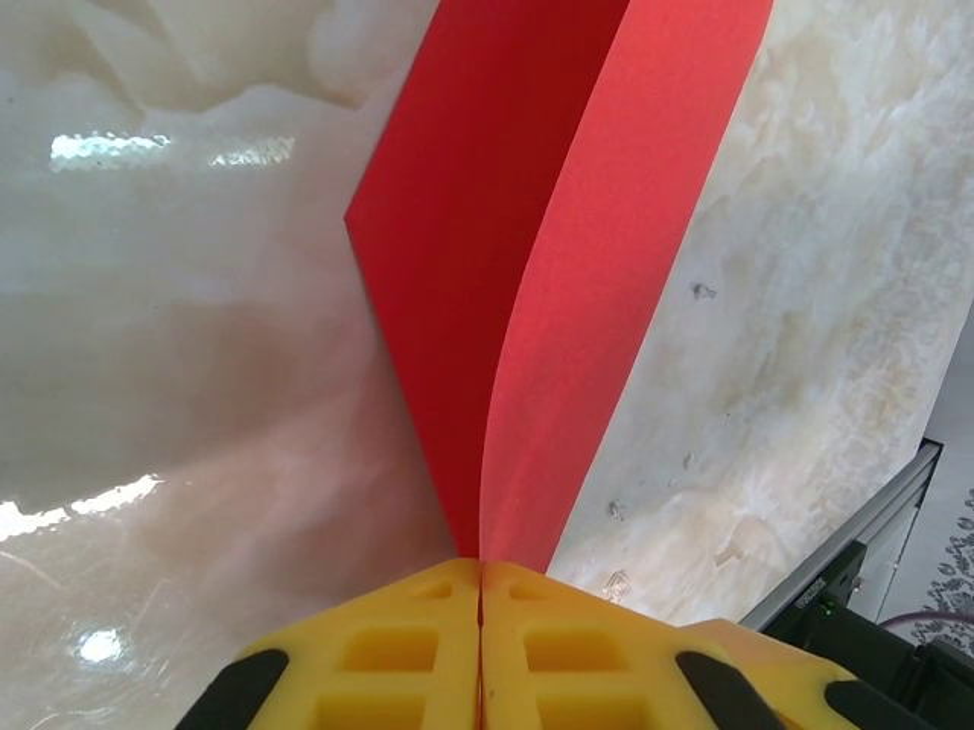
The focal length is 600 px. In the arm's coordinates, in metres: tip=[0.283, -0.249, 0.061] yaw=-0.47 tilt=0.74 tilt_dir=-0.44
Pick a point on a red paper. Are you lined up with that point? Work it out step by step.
Red paper: pixel (525, 198)
Where the gripper would land if lowered straight down: (330, 464)
Gap right in the image ≈ 0.031 m
Gap up in the image ≈ 0.053 m
Image right, in the arm's axes = (cos(yaw), sin(yaw)) = (cos(-0.47), sin(-0.47)) = (0.892, -0.453)
Image up, in the arm's axes = (-sin(yaw), cos(yaw)) = (0.453, 0.892)
Move = gap right * image right + gap up * image up = 0.031 * (0.892, -0.453) + 0.053 * (0.453, 0.892) = (0.052, 0.033) m
New position = tip + move = (0.283, -0.249) + (0.052, 0.033) = (0.335, -0.216) m
Distance to move = sqrt(0.052^2 + 0.033^2) = 0.062 m
Lined up (within 0.02 m)? 0.062 >= 0.02, so no
